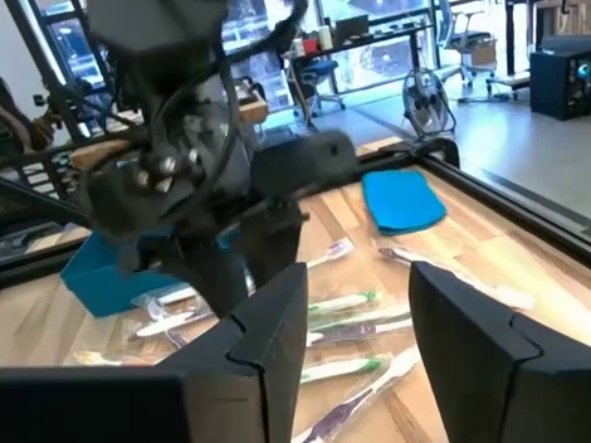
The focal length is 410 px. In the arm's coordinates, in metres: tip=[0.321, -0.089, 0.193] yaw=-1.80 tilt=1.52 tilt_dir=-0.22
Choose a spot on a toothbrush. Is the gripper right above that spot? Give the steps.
Toothbrush: pixel (335, 419)
Going straight down, the gripper lands: below the image
Error right in the image ≈ -0.053 m
Error up in the image ≈ 0.123 m
Image right, in the arm's axes = (cos(yaw), sin(yaw)) = (cos(-1.80), sin(-1.80)) = (-0.227, -0.974)
Image up, in the arm's axes = (-sin(yaw), cos(yaw)) = (0.974, -0.227)
Move = error right × image right + error up × image up = -0.053 × (-0.227, -0.974) + 0.123 × (0.974, -0.227) = (0.132, 0.024) m
Goal = tip + move = (0.321, -0.089) + (0.132, 0.024) = (0.453, -0.065) m
Distance to move = √(0.132² + 0.024²) = 0.134 m
Lined up (within 0.02 m)? 0.134 ≥ 0.02, so no
